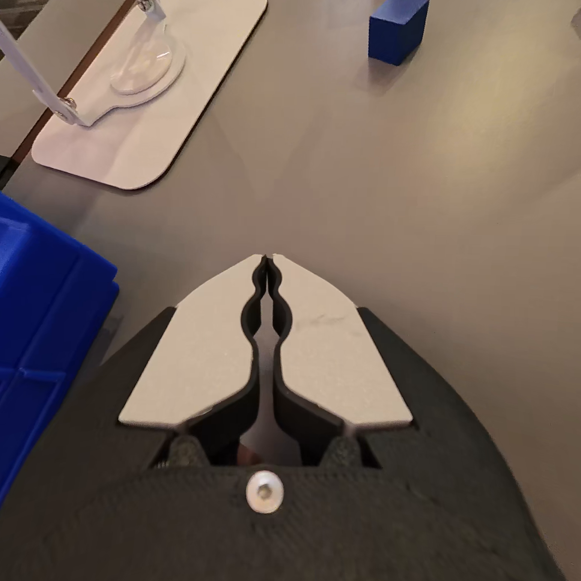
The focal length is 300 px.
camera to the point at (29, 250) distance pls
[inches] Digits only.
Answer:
4.7
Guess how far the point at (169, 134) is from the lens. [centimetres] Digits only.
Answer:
22.8
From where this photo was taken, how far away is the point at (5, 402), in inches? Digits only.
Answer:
5.0
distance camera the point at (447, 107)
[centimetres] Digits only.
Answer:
18.7
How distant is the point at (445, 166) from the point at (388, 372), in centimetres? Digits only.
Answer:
14.6
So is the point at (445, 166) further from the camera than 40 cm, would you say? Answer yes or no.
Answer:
no
